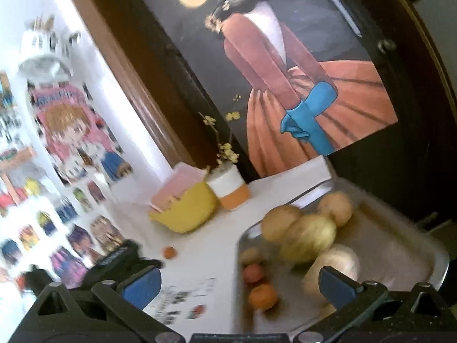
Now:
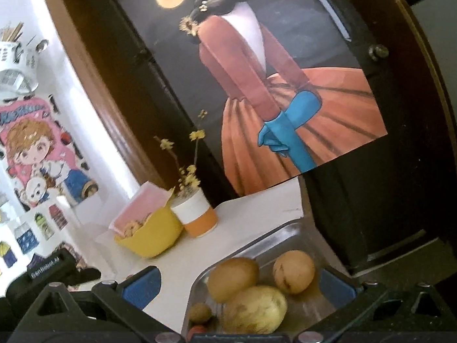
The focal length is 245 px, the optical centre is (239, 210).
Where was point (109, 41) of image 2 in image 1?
[136, 37]
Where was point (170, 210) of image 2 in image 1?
[206, 185]
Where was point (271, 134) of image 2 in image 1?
[292, 122]
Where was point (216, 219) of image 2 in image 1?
[249, 194]
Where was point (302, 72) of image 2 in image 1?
[319, 65]
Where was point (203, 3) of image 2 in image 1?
[226, 2]
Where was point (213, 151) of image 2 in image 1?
[238, 138]
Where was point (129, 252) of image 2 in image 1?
[162, 230]
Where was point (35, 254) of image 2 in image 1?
[74, 225]
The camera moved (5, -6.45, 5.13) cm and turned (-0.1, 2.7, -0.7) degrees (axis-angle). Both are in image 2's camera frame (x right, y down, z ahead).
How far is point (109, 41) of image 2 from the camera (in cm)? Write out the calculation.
Match in image 1: (136, 37)
Lens distortion: too large to triangulate
Depth by eye ≈ 64.0 cm
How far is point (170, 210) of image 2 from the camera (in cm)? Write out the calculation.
Match in image 1: (206, 185)
Lens distortion: small
Without the rotation = (206, 185) rotated by (0.1, -2.7, 0.7) degrees = (194, 184)
Parallax in y = 184 - 210 = -26 px
Pixels from centre = 184 - 210 = -26 px
Depth = (focal length · move down - pixels from centre · move ahead) / parallax = (245 · (-6.45) - (-26) · 5.13) / (-26) = (-1580.25 - (-133.38)) / (-26) = -1446.87 / (-26) = 55.6 cm
